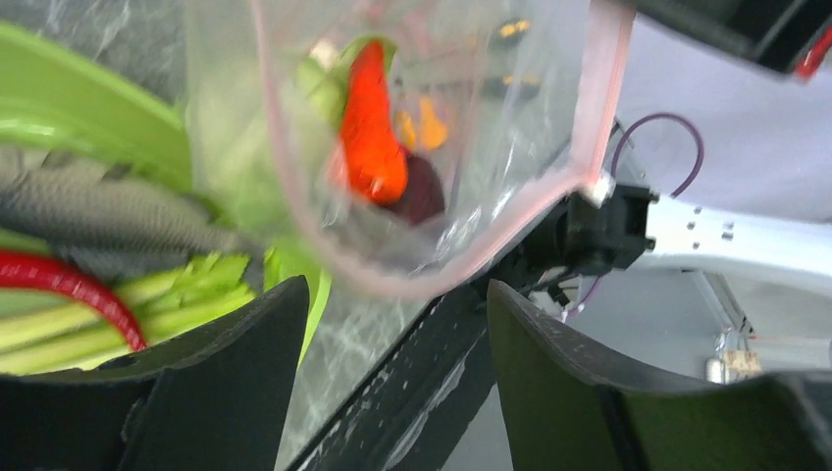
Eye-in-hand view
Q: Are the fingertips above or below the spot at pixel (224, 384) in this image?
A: The fingertips appear above the spot at pixel (224, 384) in the image.
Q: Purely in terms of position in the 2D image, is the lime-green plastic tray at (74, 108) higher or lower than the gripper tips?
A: The lime-green plastic tray at (74, 108) is higher in the 2D image.
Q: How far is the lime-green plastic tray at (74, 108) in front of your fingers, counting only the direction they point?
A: Around 0.157 m to go.
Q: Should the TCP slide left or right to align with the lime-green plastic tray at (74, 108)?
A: The lime-green plastic tray at (74, 108)? left.
